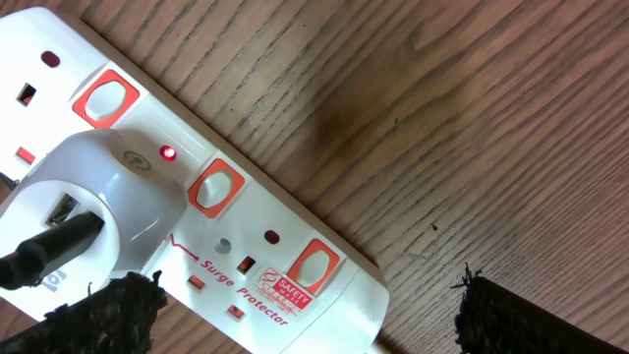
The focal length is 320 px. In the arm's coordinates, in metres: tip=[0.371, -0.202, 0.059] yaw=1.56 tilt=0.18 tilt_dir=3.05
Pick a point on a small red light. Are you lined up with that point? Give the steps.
Small red light: pixel (167, 151)
Spot straight below the gripper: (310, 227)
Gap right in the image ≈ -0.058 m
Gap up in the image ≈ 0.034 m
Image right, in the arm's axes = (cos(yaw), sin(yaw)) = (cos(1.56), sin(1.56)) = (0.011, 1.000)
Image up, in the arm's axes = (-sin(yaw), cos(yaw)) = (-1.000, 0.011)
Move = gap right × image right + gap up × image up = -0.058 × (0.011, 1.000) + 0.034 × (-1.000, 0.011) = (-0.035, -0.058) m
Target = tip + move = (0.371, -0.202) + (-0.035, -0.058) = (0.336, -0.260) m
Length of the move = √((-0.035)² + (-0.058)²) = 0.068 m
Lined up (within 0.02 m)? 0.068 ≥ 0.02, so no
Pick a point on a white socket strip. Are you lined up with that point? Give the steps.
White socket strip: pixel (262, 270)
Spot straight below the gripper: (310, 227)
Gap right in the image ≈ -0.021 m
Gap up in the image ≈ -0.017 m
Image right, in the arm's axes = (cos(yaw), sin(yaw)) = (cos(1.56), sin(1.56)) = (0.011, 1.000)
Image up, in the arm's axes = (-sin(yaw), cos(yaw)) = (-1.000, 0.011)
Move = gap right × image right + gap up × image up = -0.021 × (0.011, 1.000) + (-0.017) × (-1.000, 0.011) = (0.017, -0.021) m
Target = tip + move = (0.371, -0.202) + (0.017, -0.021) = (0.388, -0.223) m
Length of the move = √(0.017² + (-0.021)²) = 0.027 m
Lined up (within 0.02 m)? 0.027 ≥ 0.02, so no
